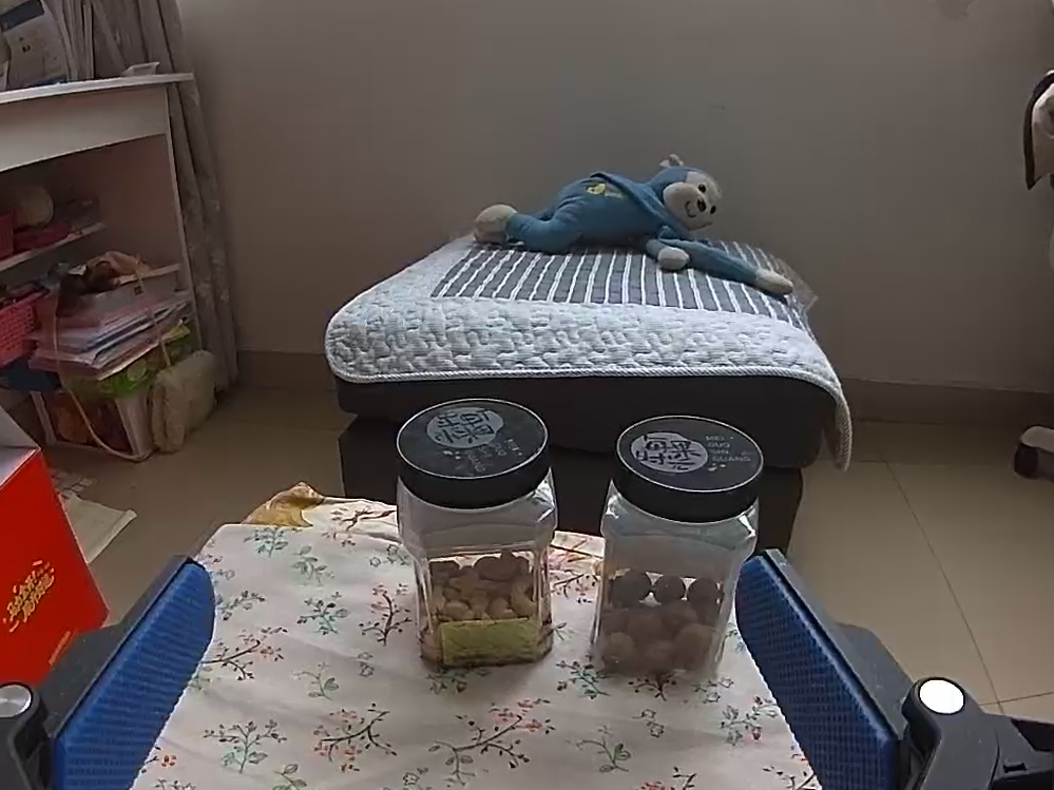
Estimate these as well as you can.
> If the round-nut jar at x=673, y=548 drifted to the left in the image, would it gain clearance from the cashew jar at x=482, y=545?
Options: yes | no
no
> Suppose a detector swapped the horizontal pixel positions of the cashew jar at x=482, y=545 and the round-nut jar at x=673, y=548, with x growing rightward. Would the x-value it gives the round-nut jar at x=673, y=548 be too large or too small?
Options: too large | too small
too small
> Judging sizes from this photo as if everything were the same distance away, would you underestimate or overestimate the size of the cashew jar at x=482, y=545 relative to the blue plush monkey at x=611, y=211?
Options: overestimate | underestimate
overestimate
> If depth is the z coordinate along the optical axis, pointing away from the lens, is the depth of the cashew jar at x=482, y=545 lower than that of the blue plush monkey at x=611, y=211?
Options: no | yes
yes
